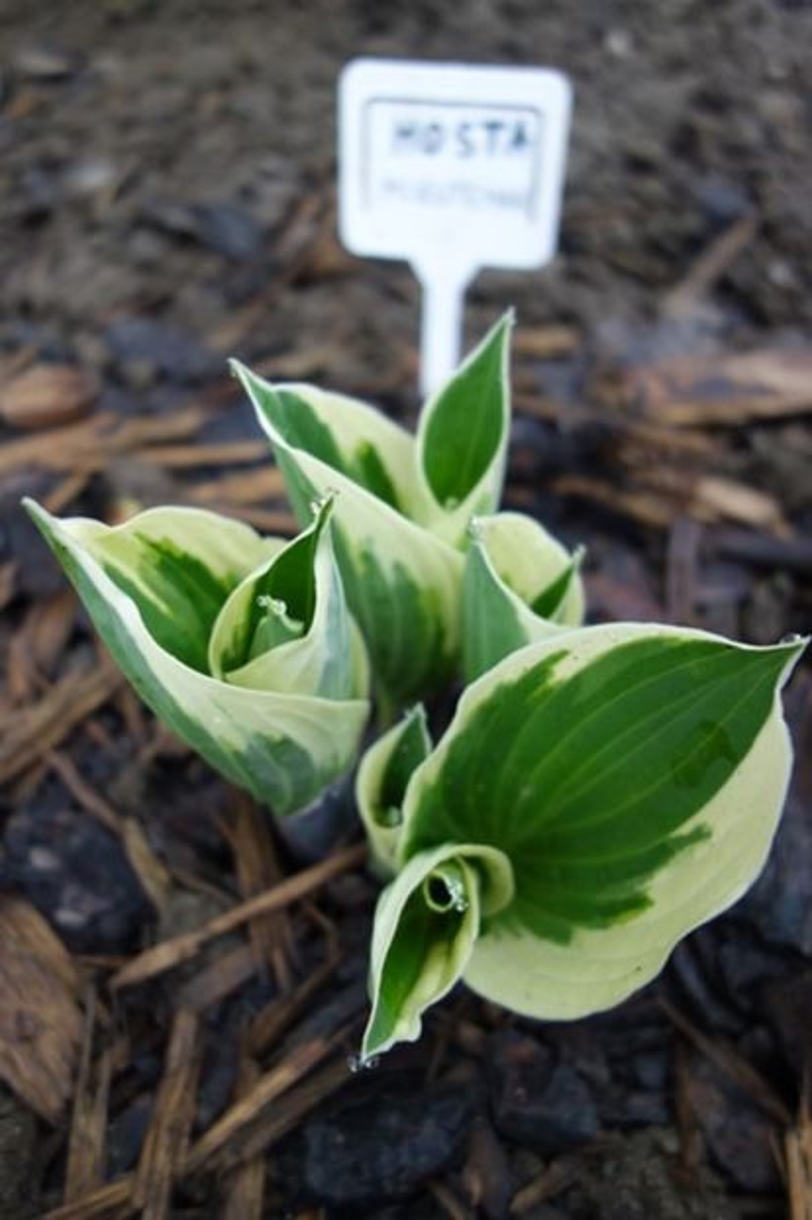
1. How far does the camera sit from the white plastic plant marker at (x=450, y=177)?
about 48.0 cm
2. Estimate how far from the lens the twig at (x=236, y=918) is.
about 41.9 cm
3. Tell me how far into the scene the point at (x=65, y=652) sits, measured from the camera.
about 48.1 cm
4. From the camera's point of view, which is nearer: the hosta plant at (x=530, y=736) or the point at (x=240, y=324)?
the hosta plant at (x=530, y=736)
5. What's the distance from my viewpoint to the point at (x=459, y=452)?
about 40.7 cm
6. How far is the white plastic plant marker at (x=450, y=177) to the hosta plant at (x=530, y=736)?
about 17.7 cm
